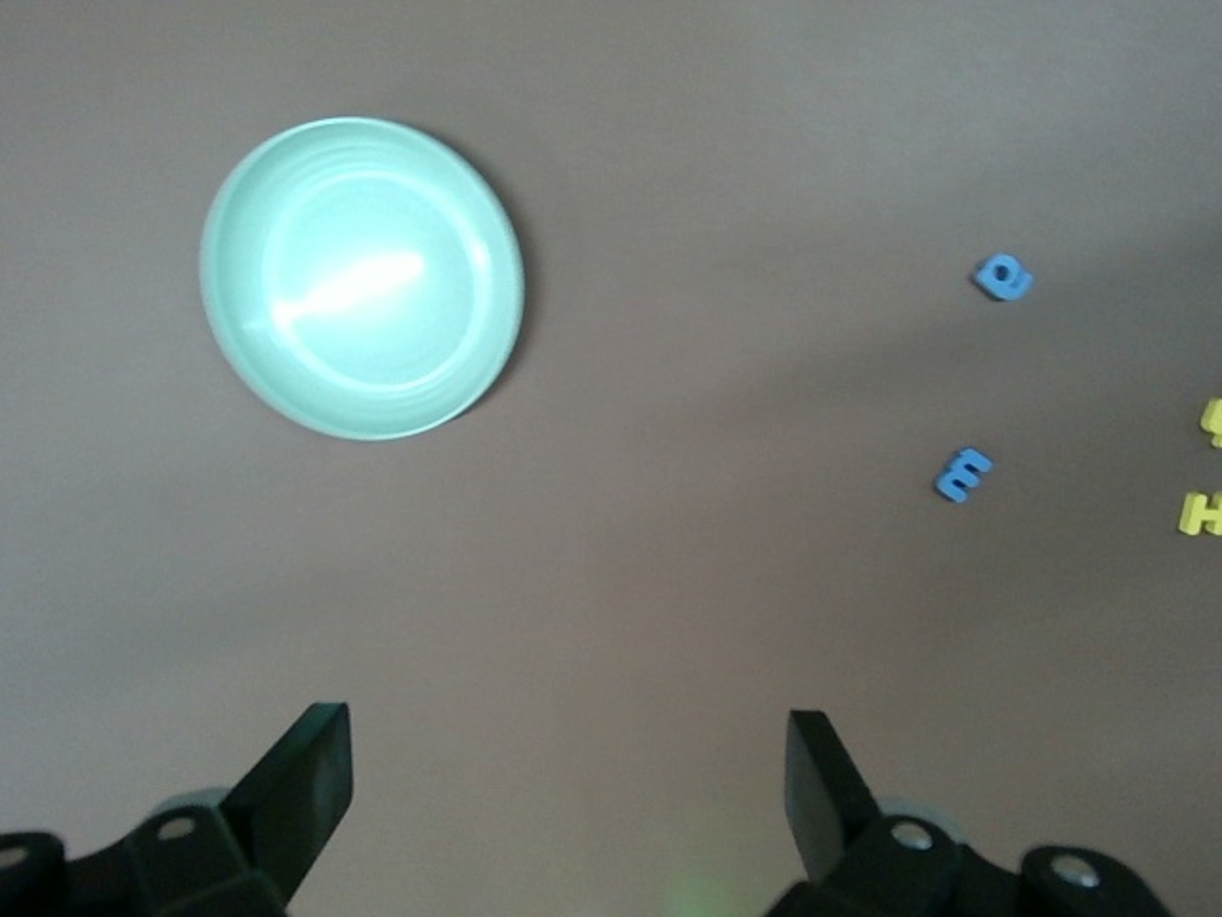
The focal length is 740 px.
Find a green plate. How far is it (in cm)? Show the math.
Position in the image: (363, 258)
Edge pixels: (201, 278), (522, 278)
Span in pixels = 522 - 201 = 321 px
True span ≈ 20.1 cm
Depth = focal length * true span / span in pixels = 740 * 20.1 / 321 = 46.3 cm
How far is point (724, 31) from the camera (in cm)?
45.7
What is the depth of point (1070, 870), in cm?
9.5
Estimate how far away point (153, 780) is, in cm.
59.1
